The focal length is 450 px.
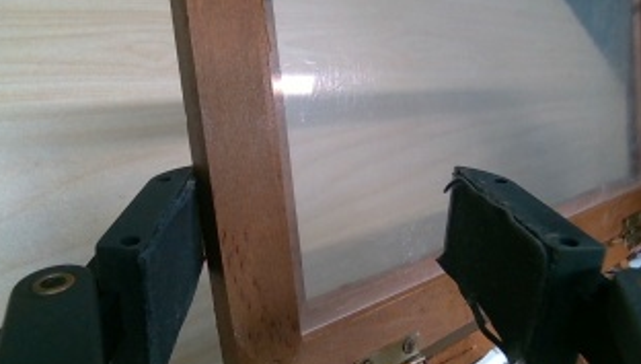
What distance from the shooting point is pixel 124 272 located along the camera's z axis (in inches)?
2.51

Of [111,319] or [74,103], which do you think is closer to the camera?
[111,319]

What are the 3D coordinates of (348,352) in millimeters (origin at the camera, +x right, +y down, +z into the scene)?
(6, 40, 105)

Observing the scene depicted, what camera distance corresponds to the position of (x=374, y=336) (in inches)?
4.61

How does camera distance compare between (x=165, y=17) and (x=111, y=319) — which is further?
(x=165, y=17)

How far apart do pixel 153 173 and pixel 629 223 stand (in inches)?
8.85

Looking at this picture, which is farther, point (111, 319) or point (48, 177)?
point (48, 177)

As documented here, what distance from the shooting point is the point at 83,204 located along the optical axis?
14.5cm

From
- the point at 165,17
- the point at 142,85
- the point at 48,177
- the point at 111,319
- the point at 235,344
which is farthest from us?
the point at 165,17

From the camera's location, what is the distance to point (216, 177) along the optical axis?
8.2cm

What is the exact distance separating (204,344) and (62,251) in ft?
0.179

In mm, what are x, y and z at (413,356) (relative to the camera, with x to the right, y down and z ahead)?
(26, 49, 127)

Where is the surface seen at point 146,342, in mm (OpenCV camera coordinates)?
(-26, 24, 66)

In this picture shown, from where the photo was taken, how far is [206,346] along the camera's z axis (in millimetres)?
146

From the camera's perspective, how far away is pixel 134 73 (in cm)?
17.7

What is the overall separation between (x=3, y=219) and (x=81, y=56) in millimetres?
71

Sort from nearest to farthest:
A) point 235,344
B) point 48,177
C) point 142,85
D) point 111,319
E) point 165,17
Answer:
point 111,319 → point 235,344 → point 48,177 → point 142,85 → point 165,17

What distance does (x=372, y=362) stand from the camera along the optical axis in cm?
11.6

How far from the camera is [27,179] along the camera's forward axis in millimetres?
138

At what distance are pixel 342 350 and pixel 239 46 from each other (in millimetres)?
70

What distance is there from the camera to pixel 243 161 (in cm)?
8.5
